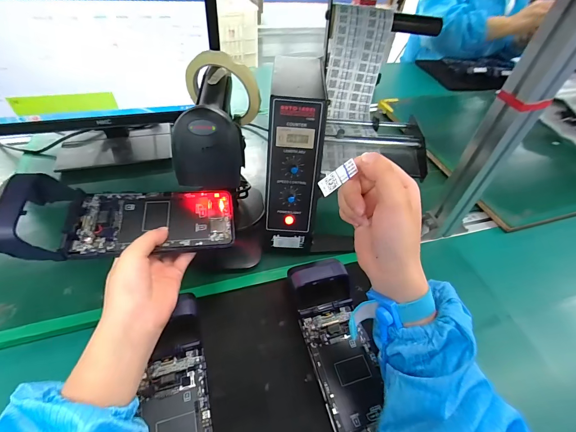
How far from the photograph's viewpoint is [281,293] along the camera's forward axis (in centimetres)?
43.2

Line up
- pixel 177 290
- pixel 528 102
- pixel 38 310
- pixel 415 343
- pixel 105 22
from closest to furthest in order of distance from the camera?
pixel 415 343 → pixel 177 290 → pixel 528 102 → pixel 38 310 → pixel 105 22

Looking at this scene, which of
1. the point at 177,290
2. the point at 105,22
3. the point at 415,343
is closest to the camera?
the point at 415,343

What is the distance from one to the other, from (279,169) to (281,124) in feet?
0.190

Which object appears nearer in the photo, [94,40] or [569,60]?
[569,60]

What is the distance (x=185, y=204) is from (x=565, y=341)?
545mm

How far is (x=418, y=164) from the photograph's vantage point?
0.421 metres

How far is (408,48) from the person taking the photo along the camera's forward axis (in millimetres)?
1253

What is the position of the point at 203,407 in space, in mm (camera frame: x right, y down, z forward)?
(-93, 210, 328)

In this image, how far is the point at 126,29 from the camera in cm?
45.8

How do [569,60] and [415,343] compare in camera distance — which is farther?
[569,60]

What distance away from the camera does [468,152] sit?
0.438m

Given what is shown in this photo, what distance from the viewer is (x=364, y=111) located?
471mm

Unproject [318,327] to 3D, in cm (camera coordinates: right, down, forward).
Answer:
(4.0, 14.7, 39.5)

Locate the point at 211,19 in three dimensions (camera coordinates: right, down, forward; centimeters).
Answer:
(-12.1, -30.9, 47.1)

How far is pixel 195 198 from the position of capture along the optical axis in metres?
0.355

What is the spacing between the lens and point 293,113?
372 millimetres

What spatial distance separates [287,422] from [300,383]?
1.67 inches

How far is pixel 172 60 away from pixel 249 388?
50.7 centimetres

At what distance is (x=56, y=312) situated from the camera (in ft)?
1.318

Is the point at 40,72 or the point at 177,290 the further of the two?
the point at 40,72

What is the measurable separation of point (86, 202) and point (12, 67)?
0.320m

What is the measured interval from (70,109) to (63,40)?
0.412 ft
